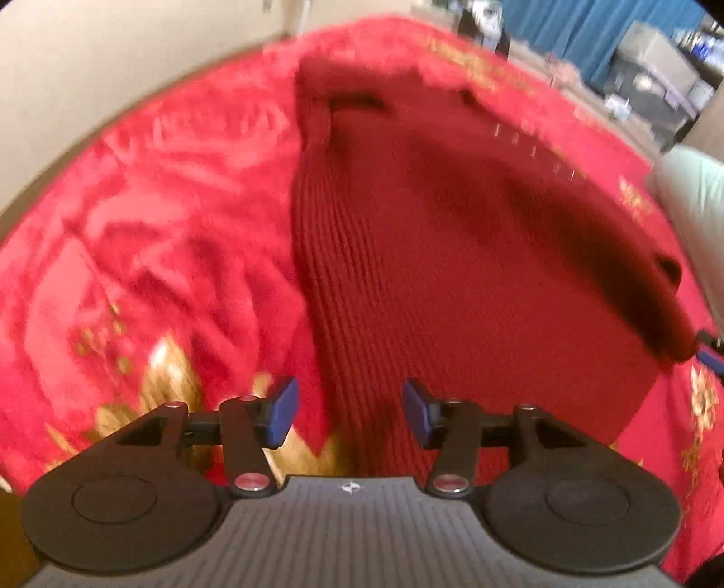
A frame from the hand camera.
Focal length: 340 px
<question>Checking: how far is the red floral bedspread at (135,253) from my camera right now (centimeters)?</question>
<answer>19.9</answer>
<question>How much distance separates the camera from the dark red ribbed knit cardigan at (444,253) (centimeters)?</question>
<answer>25.9</answer>
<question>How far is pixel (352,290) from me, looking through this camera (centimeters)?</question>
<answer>22.2</answer>
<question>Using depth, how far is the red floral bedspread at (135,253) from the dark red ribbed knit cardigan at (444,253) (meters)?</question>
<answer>0.232</answer>
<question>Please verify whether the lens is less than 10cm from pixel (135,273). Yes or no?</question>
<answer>No.</answer>
